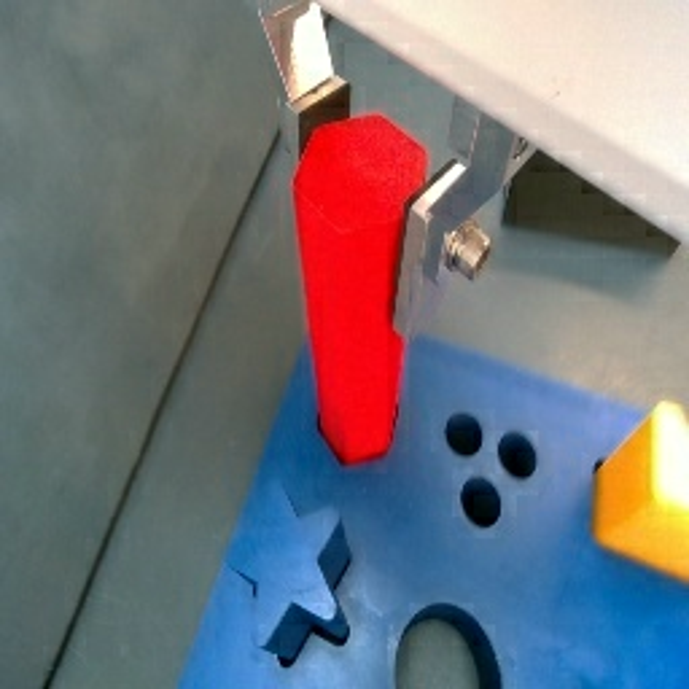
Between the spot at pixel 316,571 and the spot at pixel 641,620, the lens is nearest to the spot at pixel 316,571.
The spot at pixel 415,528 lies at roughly 0.200 meters from the camera.
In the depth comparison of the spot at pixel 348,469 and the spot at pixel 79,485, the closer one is the spot at pixel 348,469.
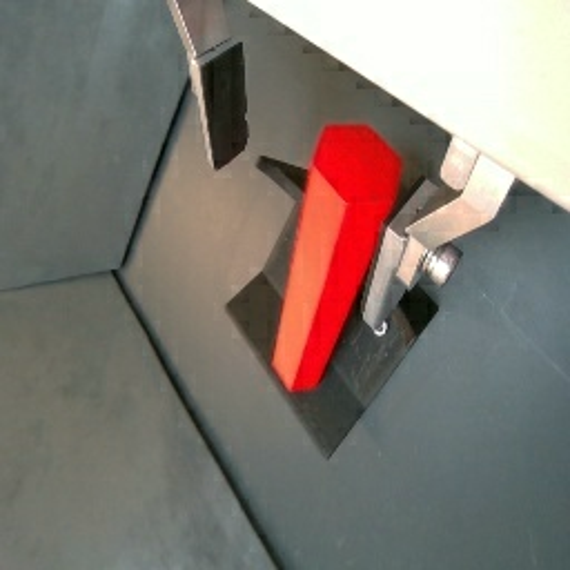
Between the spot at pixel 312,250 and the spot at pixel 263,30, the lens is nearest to the spot at pixel 312,250.
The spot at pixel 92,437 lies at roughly 0.353 meters from the camera.
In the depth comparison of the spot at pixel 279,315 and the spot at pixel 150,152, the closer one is the spot at pixel 279,315.
